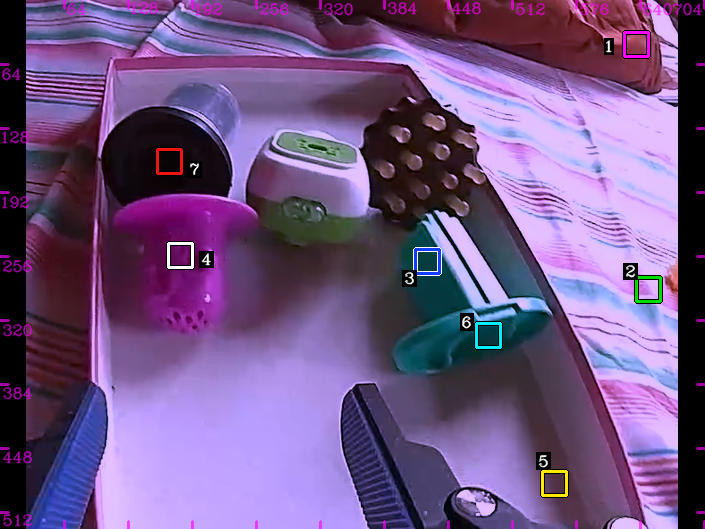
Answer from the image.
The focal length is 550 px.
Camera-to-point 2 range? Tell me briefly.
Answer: Roughly 31.6 centimeters from the viewpoint.
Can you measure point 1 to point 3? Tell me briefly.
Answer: ~46.9 centimeters
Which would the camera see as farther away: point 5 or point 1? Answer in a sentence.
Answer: It's point 1.
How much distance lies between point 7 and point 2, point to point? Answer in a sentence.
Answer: It comes to 29.2 centimeters.
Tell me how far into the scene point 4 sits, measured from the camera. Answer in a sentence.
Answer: It's 19.3 centimeters away.
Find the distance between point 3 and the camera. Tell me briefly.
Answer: About 23.3 centimeters.
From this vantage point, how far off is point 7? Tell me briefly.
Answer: 22.0 centimeters or so.
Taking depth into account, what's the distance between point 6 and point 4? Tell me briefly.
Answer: Straight line: 12.6 centimeters.
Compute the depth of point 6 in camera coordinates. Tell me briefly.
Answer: Estimated at 21.9 centimeters.
